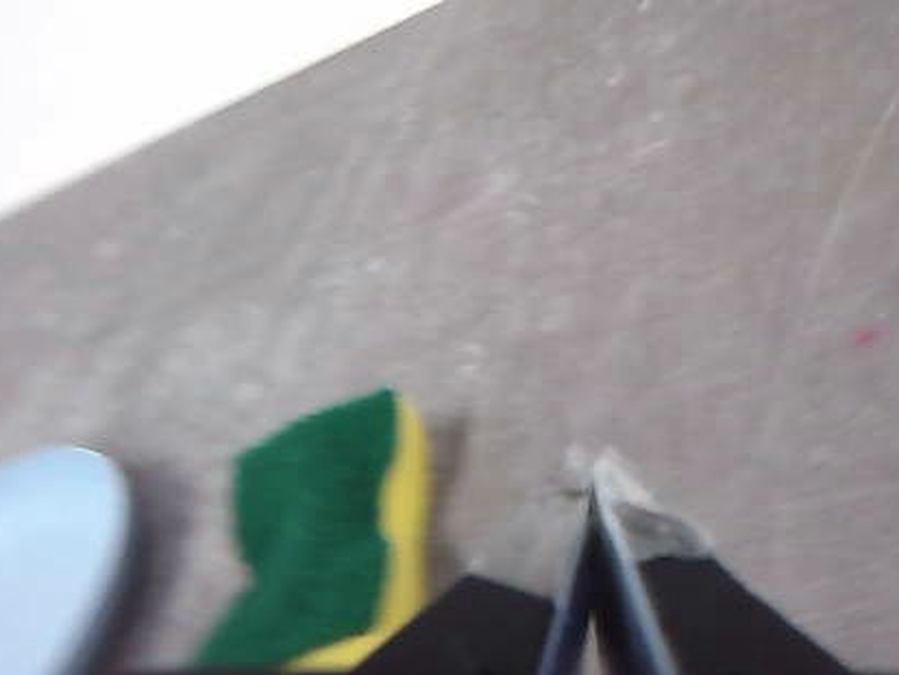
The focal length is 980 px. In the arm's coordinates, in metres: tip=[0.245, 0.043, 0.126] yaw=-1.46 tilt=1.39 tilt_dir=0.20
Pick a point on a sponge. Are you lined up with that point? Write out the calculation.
Sponge: pixel (331, 493)
Going straight down, the gripper lands: below the image
Offset right in the image ≈ -0.125 m
Offset up in the image ≈ 0.123 m
Image right, in the arm's axes = (cos(yaw), sin(yaw)) = (cos(-1.46), sin(-1.46)) = (0.111, -0.994)
Image up, in the arm's axes = (-sin(yaw), cos(yaw)) = (0.994, 0.111)
Move = offset right × image right + offset up × image up = -0.125 × (0.111, -0.994) + 0.123 × (0.994, 0.111) = (0.108, 0.138) m
New position = tip + move = (0.245, 0.043) + (0.108, 0.138) = (0.353, 0.181) m
Length of the move = √(0.108² + 0.138²) = 0.175 m
Lined up (within 0.02 m)? 0.175 ≥ 0.02, so no
